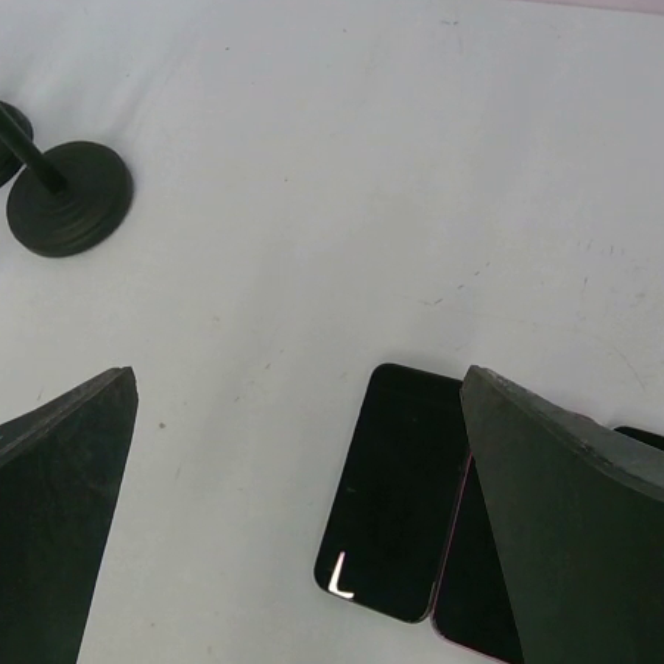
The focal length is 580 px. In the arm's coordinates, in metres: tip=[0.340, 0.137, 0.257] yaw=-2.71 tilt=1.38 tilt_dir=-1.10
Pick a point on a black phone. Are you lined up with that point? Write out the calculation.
Black phone: at (382, 546)
Going straight down, the gripper lands at: (373, 516)
Offset right in the picture ~ 0.004 m
Offset up in the picture ~ -0.017 m
Picture right, in the arm's axes = (cos(yaw), sin(yaw)) = (cos(-2.71), sin(-2.71)) = (-0.908, -0.418)
Picture up, in the arm's axes = (-sin(yaw), cos(yaw)) = (0.418, -0.908)
Move = offset right * picture right + offset up * picture up = 0.004 * (-0.908, -0.418) + (-0.017) * (0.418, -0.908) = (-0.011, 0.014) m
Goal = tip + move = (0.340, 0.137) + (-0.011, 0.014) = (0.329, 0.151) m
Distance to move = sqrt((-0.011)**2 + 0.014**2) = 0.018 m
Lined up (within 0.02 m)? 0.018 < 0.02, so yes
